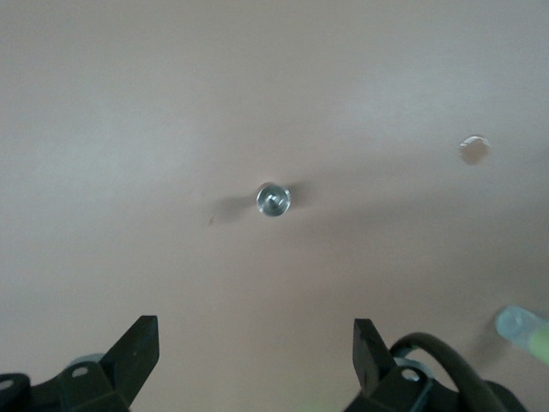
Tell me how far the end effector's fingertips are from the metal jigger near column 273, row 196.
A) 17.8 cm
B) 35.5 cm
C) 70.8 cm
B) 35.5 cm
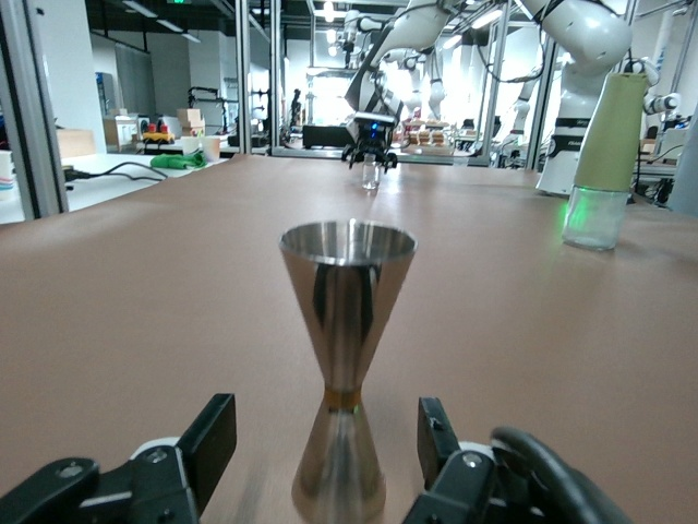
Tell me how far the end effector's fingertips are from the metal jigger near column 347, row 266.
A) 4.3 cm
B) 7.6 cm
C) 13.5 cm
B) 7.6 cm
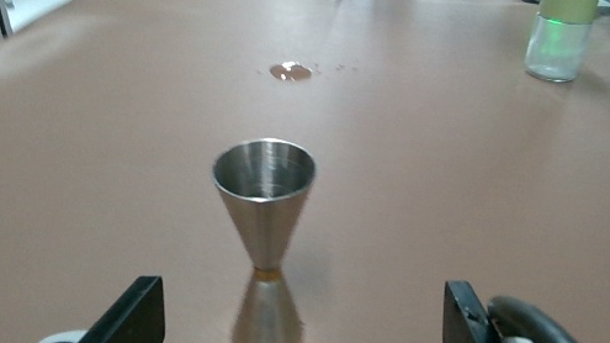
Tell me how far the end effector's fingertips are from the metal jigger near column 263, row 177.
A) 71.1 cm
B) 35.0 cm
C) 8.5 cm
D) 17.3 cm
C) 8.5 cm
